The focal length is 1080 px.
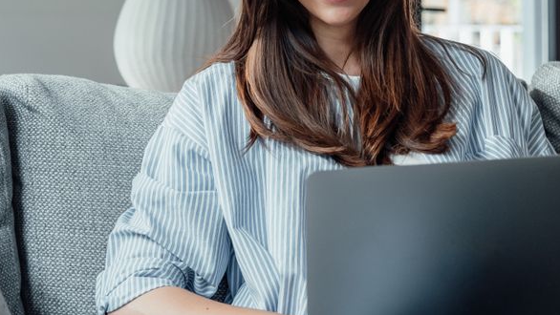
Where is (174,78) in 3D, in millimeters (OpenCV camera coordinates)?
(-237, -178, 2454)

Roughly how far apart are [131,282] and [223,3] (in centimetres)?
123

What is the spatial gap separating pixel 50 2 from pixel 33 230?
71.0 inches

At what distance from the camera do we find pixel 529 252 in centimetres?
112

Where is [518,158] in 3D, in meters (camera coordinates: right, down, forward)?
(0.24, 0.00, 1.10)

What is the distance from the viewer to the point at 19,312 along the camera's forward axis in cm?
146

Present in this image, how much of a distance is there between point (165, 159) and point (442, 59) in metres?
0.47

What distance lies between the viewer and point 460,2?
15.4 ft

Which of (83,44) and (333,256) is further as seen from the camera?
(83,44)

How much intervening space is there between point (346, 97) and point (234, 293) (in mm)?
313

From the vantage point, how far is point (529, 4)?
14.6 ft

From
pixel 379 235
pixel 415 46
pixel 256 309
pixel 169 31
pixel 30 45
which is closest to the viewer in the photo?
pixel 379 235

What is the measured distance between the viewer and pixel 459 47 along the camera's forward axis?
1.66 m

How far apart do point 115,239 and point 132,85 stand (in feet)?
3.78

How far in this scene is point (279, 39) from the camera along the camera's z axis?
1.55 m

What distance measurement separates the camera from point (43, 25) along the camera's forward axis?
3192 mm

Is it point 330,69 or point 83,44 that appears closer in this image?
point 330,69

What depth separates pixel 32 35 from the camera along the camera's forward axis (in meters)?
3.18

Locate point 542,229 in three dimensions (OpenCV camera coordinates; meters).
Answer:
(0.28, 0.08, 1.13)

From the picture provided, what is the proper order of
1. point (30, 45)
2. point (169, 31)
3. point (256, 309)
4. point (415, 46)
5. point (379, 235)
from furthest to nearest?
1. point (30, 45)
2. point (169, 31)
3. point (415, 46)
4. point (256, 309)
5. point (379, 235)

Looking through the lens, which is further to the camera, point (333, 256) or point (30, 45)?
point (30, 45)

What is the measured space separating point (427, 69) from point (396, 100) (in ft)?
0.35

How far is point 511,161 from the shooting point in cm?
109
